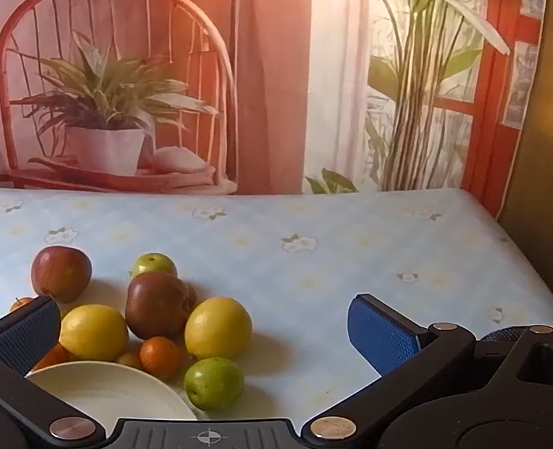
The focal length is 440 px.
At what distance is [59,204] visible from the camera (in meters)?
0.598

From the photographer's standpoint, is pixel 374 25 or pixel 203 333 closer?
pixel 203 333

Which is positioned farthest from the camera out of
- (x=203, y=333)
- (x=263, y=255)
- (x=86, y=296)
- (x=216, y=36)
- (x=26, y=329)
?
(x=216, y=36)

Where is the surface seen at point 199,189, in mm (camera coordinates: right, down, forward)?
(-129, -58, 732)

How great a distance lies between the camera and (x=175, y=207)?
1.986ft

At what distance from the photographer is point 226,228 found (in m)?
0.571

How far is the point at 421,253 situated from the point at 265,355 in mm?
250

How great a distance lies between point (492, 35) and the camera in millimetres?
591

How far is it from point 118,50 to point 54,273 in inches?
14.29

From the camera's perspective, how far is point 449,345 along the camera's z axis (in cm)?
8.6

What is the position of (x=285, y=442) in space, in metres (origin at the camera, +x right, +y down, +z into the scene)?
(0.002, 0.031, 0.059)

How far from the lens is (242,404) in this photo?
359mm

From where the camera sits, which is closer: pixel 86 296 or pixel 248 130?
pixel 86 296

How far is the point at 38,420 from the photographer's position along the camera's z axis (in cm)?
5.5

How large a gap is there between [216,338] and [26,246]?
31.3 centimetres

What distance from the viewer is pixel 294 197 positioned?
0.641 metres

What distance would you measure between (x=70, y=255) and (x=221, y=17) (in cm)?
38.7
